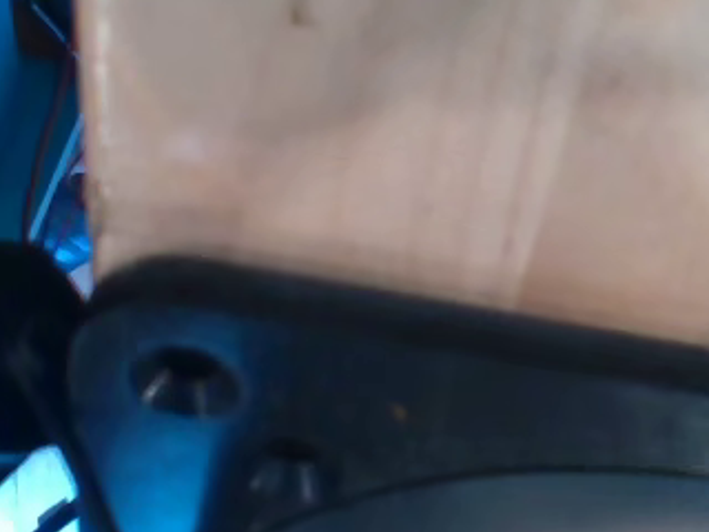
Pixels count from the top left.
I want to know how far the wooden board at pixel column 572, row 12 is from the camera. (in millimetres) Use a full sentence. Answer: Judging by eye, the wooden board at pixel column 572, row 12 is 102 mm from the camera.
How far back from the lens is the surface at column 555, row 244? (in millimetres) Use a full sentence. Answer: The picture puts the surface at column 555, row 244 at a depth of 119 mm.
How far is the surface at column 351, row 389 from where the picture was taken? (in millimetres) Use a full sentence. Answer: The surface at column 351, row 389 has a depth from the camera of 128 mm.
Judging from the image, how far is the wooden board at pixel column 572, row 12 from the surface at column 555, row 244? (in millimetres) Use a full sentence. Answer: The surface at column 555, row 244 lies at a distance from the wooden board at pixel column 572, row 12 of about 24 mm.
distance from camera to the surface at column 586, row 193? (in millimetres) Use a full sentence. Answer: The picture puts the surface at column 586, row 193 at a depth of 114 mm.
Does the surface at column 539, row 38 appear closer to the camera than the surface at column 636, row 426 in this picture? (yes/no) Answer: yes
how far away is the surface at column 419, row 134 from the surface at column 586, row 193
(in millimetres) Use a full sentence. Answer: From the surface at column 586, row 193 to the surface at column 419, row 134 it is 15 mm.
